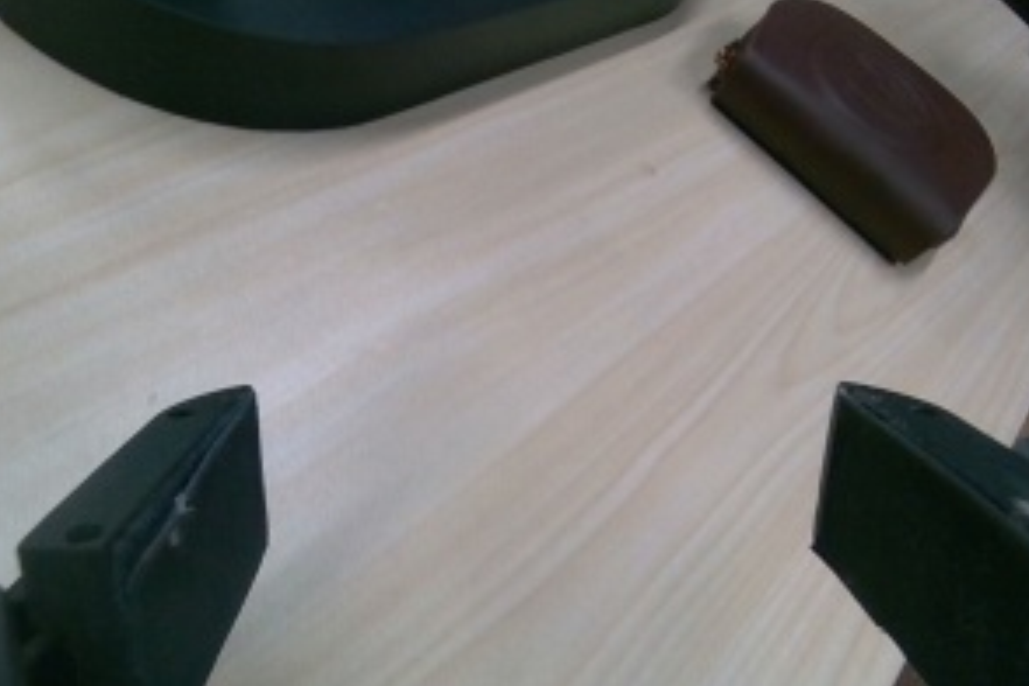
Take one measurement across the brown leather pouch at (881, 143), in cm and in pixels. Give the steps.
Actual size: about 9.9 cm
Edge pixels: (754, 30), (963, 216)
Size in pixels = sqrt((963 - 754)^2 + (216 - 30)^2) = 280 px
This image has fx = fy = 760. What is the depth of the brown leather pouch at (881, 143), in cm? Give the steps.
Depth = focal length * actual size / size in pixels = 760 * 9.9 / 280 = 26.9 cm
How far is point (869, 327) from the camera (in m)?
0.257
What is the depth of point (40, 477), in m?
0.137
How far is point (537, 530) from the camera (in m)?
0.171
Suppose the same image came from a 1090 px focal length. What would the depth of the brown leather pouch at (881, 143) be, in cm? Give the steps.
Depth = focal length * actual size / size in pixels = 1090 * 9.9 / 280 = 38.5 cm
